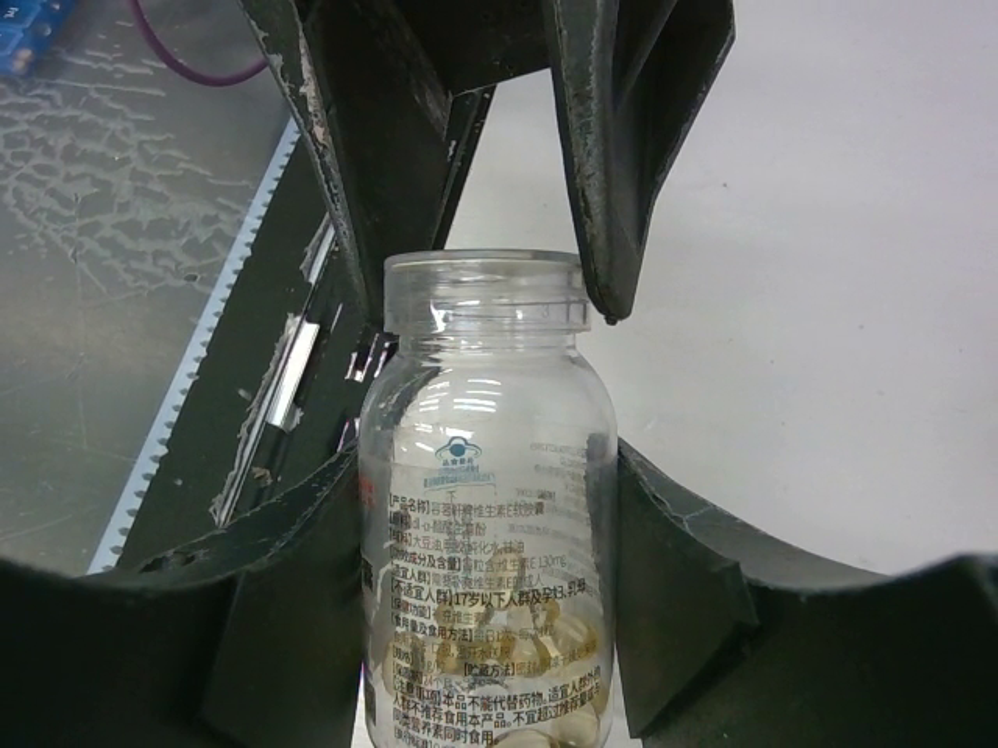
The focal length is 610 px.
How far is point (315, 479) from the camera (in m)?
0.11
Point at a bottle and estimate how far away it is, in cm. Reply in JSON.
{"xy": [490, 424], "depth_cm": 9.8}
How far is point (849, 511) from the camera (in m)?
0.33
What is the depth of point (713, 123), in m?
0.43
